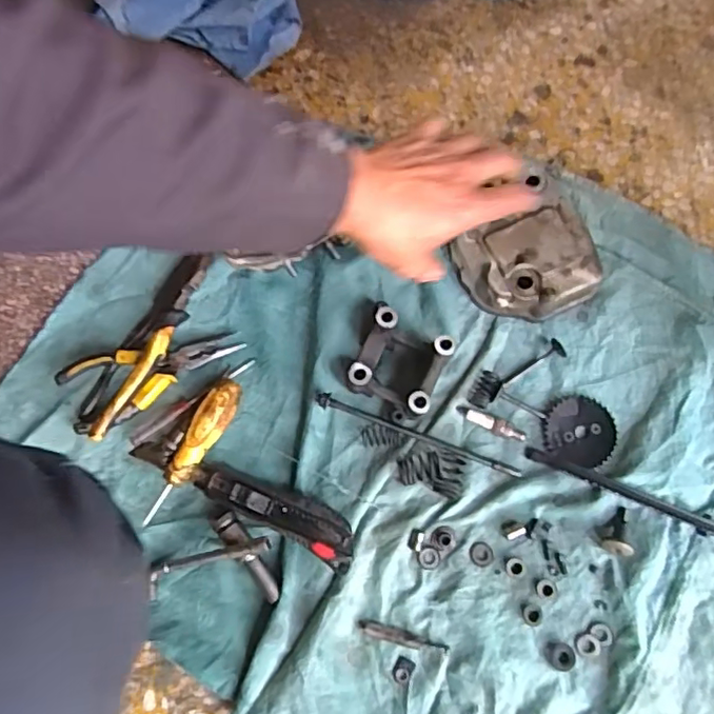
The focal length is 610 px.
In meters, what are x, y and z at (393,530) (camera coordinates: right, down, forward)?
(0.030, 0.143, 0.504)

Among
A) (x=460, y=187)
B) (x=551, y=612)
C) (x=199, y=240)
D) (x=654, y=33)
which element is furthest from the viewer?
(x=654, y=33)

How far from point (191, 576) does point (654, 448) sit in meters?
0.399

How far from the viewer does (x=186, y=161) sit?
29.9 centimetres

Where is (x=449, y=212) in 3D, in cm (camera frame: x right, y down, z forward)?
(6.3, -10.0, 41.9)

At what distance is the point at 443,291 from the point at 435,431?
133mm

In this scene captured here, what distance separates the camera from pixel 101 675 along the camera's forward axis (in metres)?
0.236

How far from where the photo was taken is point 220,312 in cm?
56.5

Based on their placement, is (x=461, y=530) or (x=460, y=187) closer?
(x=460, y=187)

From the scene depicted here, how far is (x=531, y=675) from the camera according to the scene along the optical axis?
1.543 feet

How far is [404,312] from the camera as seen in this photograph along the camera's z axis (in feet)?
1.825

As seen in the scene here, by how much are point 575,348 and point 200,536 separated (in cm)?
36.5

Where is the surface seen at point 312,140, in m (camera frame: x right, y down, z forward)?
(-0.026, -0.127, 0.358)

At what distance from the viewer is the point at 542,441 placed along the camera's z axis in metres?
0.522

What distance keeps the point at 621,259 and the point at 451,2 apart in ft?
1.104

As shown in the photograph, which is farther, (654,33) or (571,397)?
(654,33)

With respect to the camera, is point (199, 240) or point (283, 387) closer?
point (199, 240)

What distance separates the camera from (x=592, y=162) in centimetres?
60.6

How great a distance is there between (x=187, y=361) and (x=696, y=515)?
448mm

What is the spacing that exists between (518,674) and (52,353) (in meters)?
0.479

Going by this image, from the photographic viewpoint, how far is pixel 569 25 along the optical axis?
0.652 meters

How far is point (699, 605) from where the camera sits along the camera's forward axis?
19.14 inches

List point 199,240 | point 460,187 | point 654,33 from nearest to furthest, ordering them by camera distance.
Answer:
point 199,240 → point 460,187 → point 654,33
